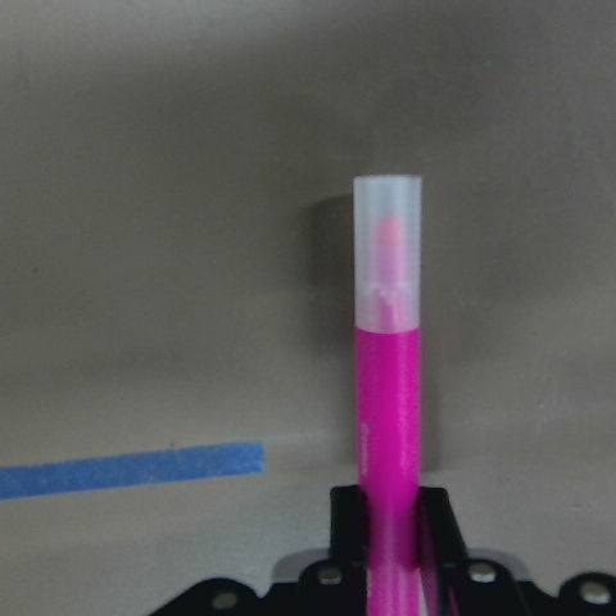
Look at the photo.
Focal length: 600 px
How far do I need to slide sideways to line up with the pen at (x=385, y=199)? Use m.
0.002 m to the left

From this vantage point, how far off is the pen? Use m.
~0.138 m

